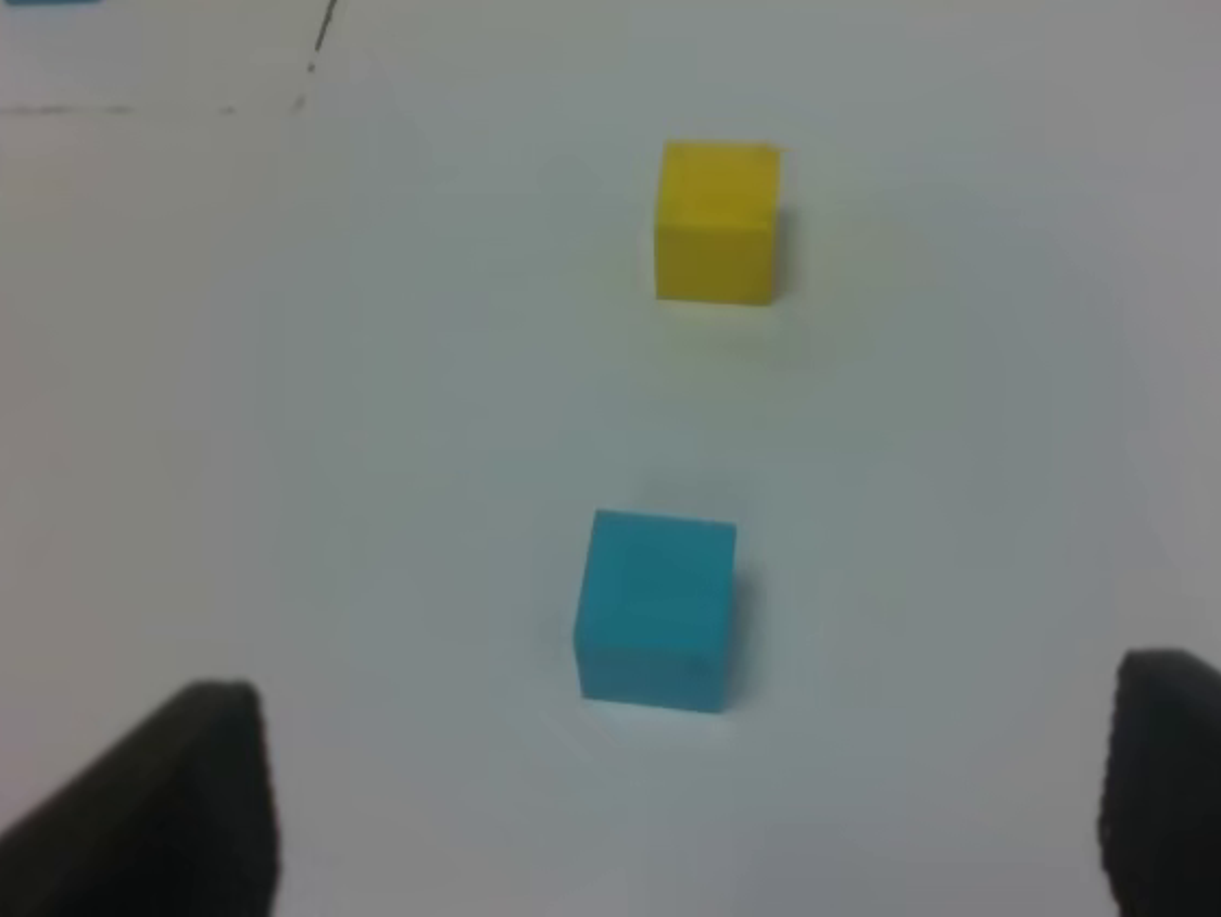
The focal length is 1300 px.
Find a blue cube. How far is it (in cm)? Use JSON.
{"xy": [655, 611], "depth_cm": 34.1}
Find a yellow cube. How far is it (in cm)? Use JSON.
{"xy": [715, 224], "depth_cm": 42.8}
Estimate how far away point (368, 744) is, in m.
0.359
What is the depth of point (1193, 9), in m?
0.549
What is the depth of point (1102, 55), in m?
0.533
